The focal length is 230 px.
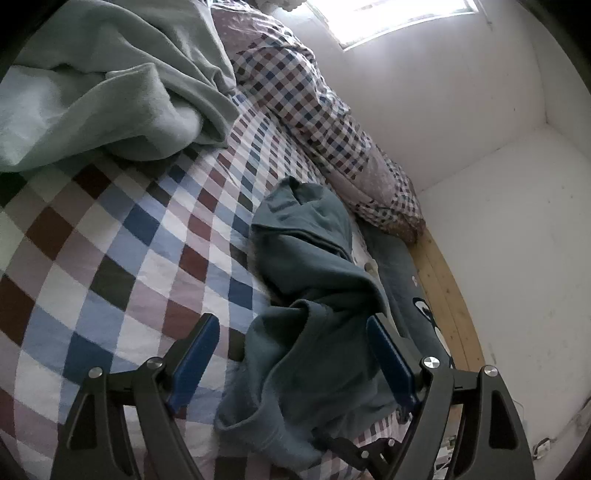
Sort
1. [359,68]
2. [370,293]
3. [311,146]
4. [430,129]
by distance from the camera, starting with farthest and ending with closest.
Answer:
[430,129] → [359,68] → [311,146] → [370,293]

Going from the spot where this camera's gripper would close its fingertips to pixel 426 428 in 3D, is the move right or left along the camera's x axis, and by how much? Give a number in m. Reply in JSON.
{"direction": "right", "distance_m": 0.038}

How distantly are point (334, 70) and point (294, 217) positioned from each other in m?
1.143

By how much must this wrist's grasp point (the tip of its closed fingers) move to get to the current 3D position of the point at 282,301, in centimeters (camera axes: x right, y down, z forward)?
(-0.9, 1.1, 10.2)

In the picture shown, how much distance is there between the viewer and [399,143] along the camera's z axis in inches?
47.51

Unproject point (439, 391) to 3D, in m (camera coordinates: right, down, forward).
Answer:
(0.048, 0.044, 0.052)

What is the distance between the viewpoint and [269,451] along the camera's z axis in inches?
3.84

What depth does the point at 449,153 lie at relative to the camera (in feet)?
3.995

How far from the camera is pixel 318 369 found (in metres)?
0.165

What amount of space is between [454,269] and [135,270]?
1416 millimetres

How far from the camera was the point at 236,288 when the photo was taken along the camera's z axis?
0.186m

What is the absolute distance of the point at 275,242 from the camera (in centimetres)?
22.9

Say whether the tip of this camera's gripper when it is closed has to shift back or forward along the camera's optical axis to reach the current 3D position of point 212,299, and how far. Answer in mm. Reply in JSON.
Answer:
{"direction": "forward", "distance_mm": 27}

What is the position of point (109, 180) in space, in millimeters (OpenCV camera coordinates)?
(-125, -52, 112)

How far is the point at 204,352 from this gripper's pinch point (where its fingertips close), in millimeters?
58

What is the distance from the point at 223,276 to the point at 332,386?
0.130 metres

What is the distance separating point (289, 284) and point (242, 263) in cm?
5.1

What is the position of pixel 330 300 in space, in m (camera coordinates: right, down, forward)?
(0.033, 0.037, 0.185)

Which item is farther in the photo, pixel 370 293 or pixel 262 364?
pixel 370 293

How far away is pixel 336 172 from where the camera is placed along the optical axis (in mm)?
829

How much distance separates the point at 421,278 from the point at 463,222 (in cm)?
50.3

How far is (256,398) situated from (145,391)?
86mm

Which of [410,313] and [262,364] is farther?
[410,313]

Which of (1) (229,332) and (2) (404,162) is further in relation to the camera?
(2) (404,162)

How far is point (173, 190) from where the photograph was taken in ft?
0.608

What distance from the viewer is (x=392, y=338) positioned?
8.7 centimetres

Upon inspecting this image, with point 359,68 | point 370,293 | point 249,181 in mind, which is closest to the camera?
point 370,293
